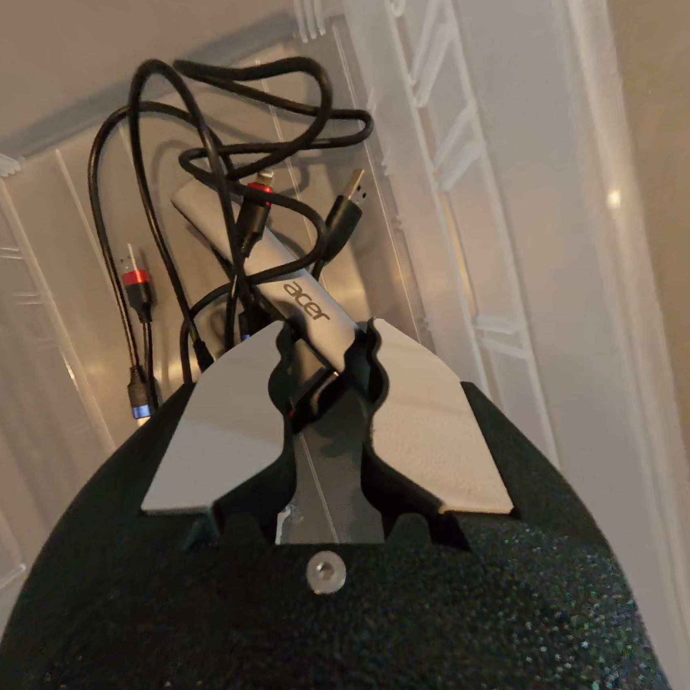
Which sits further from the lens, the surface at x=232, y=169 or the surface at x=233, y=370?
Answer:
the surface at x=232, y=169
Please report the distance between the lens and the surface at x=334, y=485. (Unit: mm)
Answer:
167 mm
At what distance from the camera does the surface at x=241, y=21 appear? (Unit: mm)
Answer:
138 mm
how far between the surface at x=51, y=352 and the surface at x=232, y=169
(Unit: mm)
Answer:
132 mm
Who is nearer to the camera, the surface at x=483, y=165 or the surface at x=340, y=542?
Answer:
the surface at x=483, y=165
what depth is the surface at x=51, y=352 at
(Unit: mm)
Answer:
160 mm
Determine the distance from the surface at x=483, y=165 to the surface at x=241, y=21. (Unit: mm)
Answer:
138 mm
